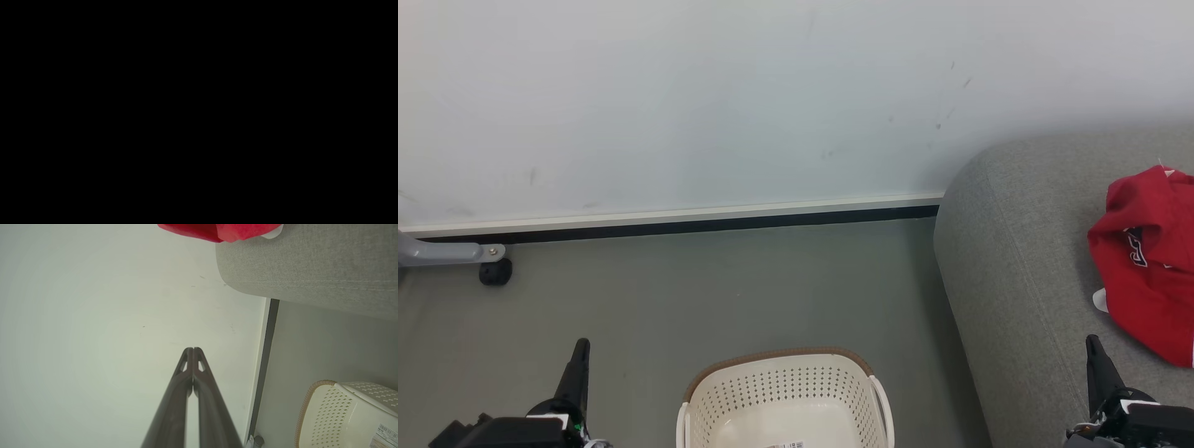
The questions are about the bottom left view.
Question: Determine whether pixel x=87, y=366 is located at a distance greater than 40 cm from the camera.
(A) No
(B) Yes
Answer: B

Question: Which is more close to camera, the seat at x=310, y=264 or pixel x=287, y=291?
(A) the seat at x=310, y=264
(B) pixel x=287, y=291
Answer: A

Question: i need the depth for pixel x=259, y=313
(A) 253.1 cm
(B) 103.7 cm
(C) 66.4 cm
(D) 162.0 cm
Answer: C

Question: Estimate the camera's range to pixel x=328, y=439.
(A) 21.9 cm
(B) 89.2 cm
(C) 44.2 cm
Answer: C

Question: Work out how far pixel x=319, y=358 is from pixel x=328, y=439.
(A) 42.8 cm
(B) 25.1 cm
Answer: B

